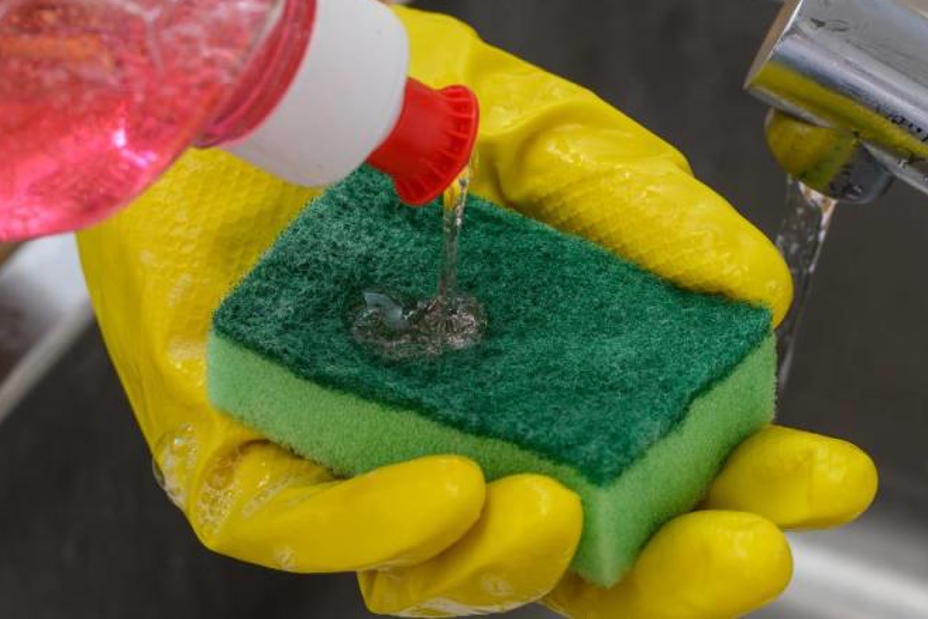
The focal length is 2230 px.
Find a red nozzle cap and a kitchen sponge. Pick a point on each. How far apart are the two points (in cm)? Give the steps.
Red nozzle cap: at (429, 141), depth: about 41.0 cm
Kitchen sponge: at (514, 389), depth: about 42.1 cm
Offset in the image plane: about 4.9 cm
Depth offset = 42.1 - 41.0 = 1.1 cm
Straight-line distance = sqrt(offset in the image plane^2 + depth offset^2) = sqrt(4.9^2 + 1.1^2) = 5.0 cm
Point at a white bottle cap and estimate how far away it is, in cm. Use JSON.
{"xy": [334, 92], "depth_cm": 38.3}
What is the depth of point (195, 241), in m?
0.473
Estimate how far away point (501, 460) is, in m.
0.418
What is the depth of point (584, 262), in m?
0.453
